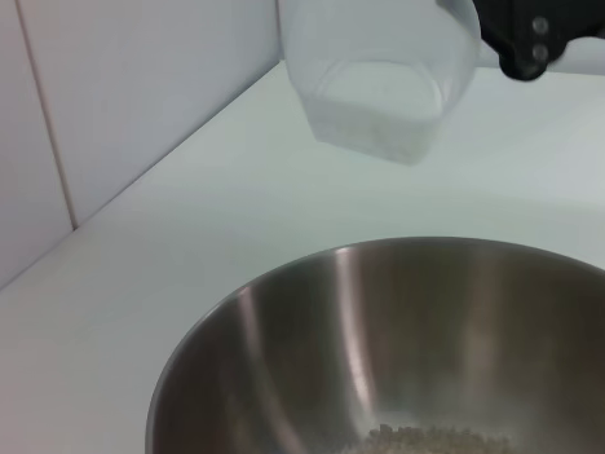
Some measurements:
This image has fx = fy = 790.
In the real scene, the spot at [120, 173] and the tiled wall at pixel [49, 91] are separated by 0.111 metres, point to point.
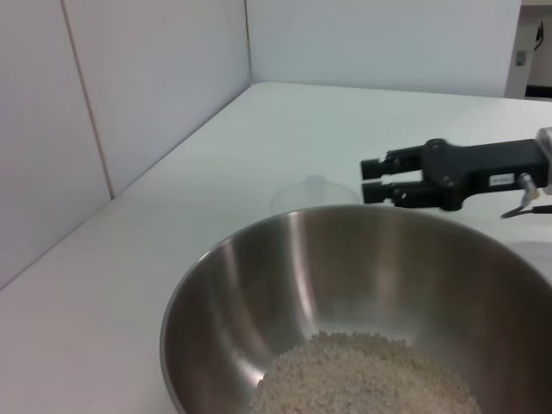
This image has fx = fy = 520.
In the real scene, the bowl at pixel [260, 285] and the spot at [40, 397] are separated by 0.173 metres, point to point.
